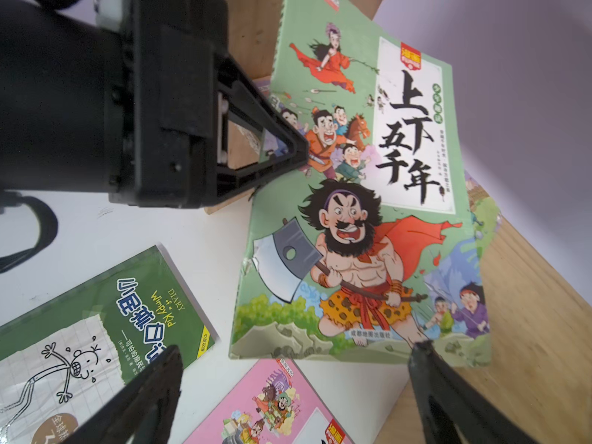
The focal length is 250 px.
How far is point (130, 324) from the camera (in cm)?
29.0
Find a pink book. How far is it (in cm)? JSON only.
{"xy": [271, 410], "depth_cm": 29.9}
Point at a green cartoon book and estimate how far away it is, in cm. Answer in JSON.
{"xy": [360, 273], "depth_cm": 16.4}
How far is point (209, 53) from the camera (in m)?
0.088
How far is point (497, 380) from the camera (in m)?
0.175
